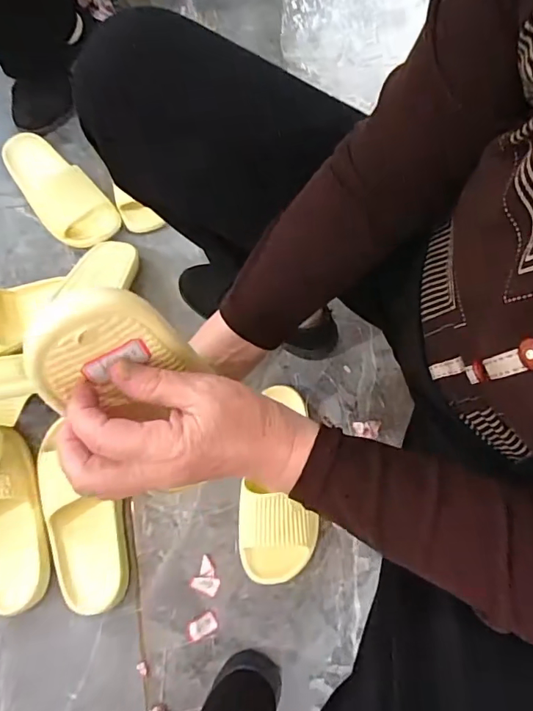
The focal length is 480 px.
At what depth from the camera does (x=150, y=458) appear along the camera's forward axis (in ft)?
0.84

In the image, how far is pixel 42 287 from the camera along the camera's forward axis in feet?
2.39

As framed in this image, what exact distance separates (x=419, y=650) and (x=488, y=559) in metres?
0.11

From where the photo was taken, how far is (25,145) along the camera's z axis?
0.80m

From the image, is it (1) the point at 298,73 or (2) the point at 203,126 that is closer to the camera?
(2) the point at 203,126

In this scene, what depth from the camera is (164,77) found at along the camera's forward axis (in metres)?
0.38

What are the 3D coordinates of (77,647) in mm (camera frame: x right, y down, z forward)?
(-241, 372, 654)

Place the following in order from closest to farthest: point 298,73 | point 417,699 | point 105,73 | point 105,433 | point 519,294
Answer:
1. point 519,294
2. point 105,433
3. point 417,699
4. point 105,73
5. point 298,73

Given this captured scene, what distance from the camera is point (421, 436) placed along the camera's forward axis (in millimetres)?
459

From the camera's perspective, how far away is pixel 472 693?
310 millimetres

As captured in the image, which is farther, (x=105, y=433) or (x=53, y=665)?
(x=53, y=665)

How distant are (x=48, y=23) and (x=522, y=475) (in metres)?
0.94

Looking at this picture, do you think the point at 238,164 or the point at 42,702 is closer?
the point at 238,164

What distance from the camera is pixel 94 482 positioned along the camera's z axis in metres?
0.27

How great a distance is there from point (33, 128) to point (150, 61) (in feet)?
1.88

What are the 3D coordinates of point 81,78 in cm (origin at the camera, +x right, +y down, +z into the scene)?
(-14.3, -21.5, 35.8)

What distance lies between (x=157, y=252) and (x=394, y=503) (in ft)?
1.96

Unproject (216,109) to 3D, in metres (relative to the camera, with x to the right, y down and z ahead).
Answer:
(-0.045, -0.219, 0.409)

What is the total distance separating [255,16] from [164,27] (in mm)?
671

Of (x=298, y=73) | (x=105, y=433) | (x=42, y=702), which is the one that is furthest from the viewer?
(x=298, y=73)

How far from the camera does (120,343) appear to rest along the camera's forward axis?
275mm

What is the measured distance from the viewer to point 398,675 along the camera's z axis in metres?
0.33

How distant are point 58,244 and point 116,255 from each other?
11.1cm
